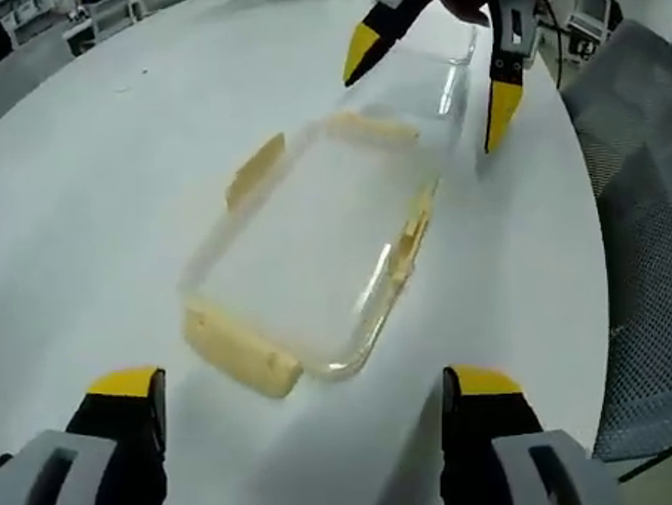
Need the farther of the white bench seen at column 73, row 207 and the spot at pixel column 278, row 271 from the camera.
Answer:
the white bench seen at column 73, row 207
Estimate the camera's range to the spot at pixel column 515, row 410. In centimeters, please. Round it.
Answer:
about 8cm
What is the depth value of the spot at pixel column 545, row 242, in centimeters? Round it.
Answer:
about 18cm
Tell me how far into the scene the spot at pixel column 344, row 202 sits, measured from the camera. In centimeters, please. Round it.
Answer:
about 20cm
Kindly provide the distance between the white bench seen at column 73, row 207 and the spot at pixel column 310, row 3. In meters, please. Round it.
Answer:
about 0.64m
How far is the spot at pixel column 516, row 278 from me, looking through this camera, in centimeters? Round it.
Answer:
about 16cm
